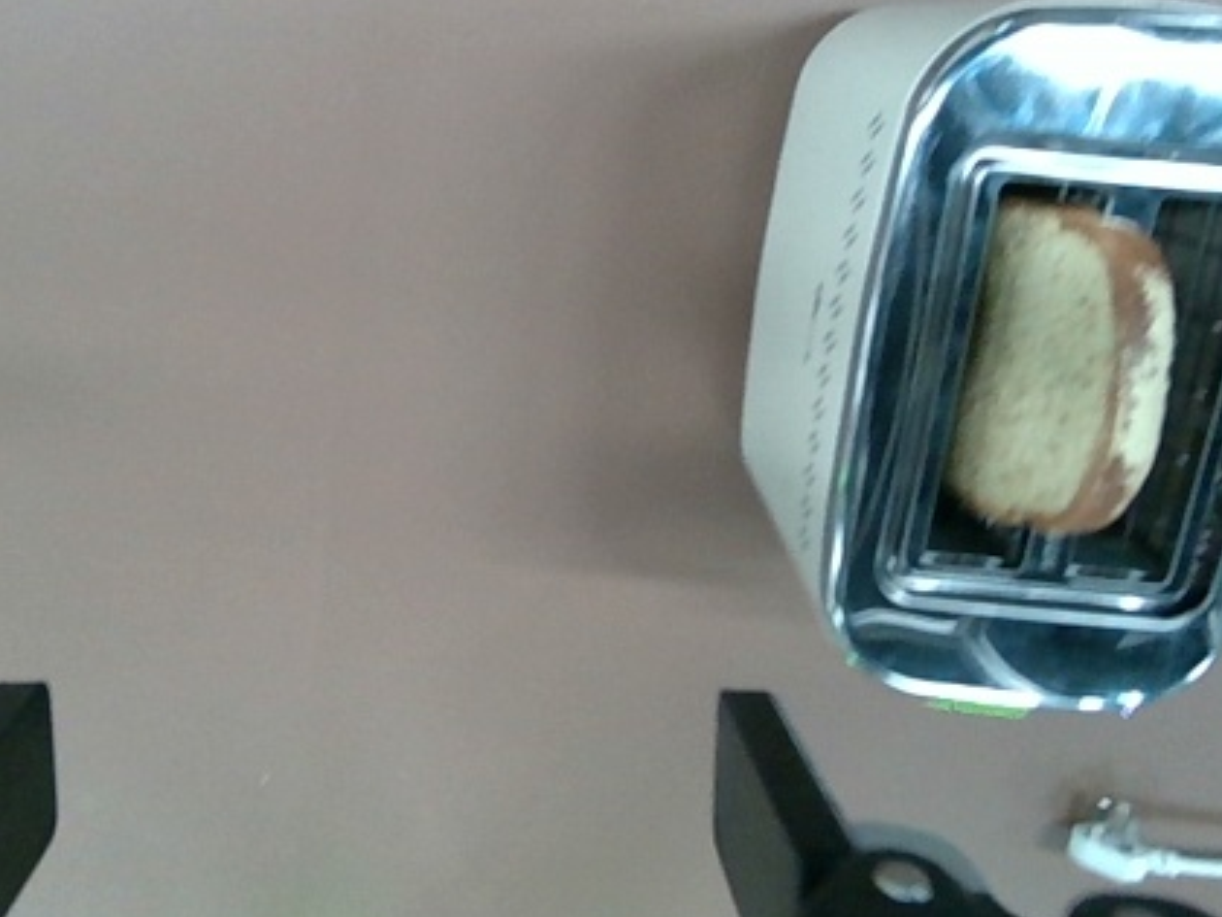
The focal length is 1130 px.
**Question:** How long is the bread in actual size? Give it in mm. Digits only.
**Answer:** 104

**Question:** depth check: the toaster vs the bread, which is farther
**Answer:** toaster

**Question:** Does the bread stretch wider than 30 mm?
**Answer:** Yes.

